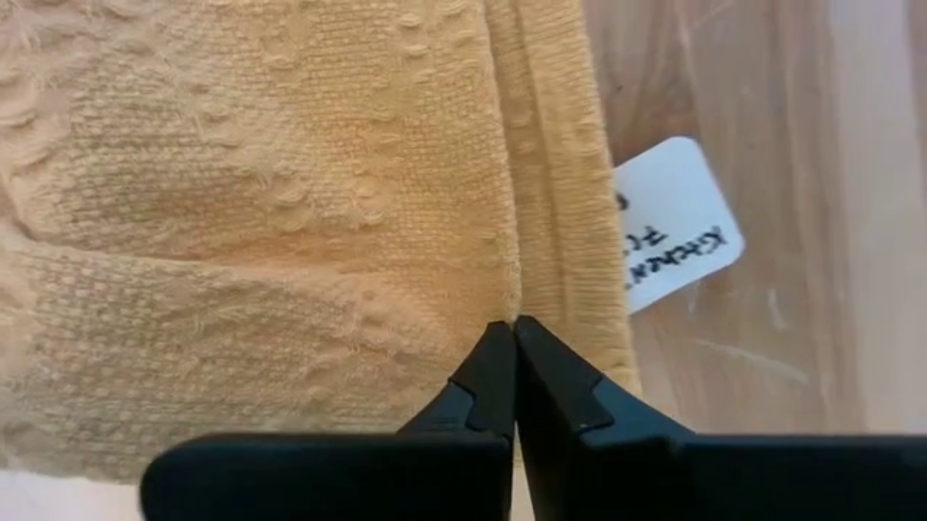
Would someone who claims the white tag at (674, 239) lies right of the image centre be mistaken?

no

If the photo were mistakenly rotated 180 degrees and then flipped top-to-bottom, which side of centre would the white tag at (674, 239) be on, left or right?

left

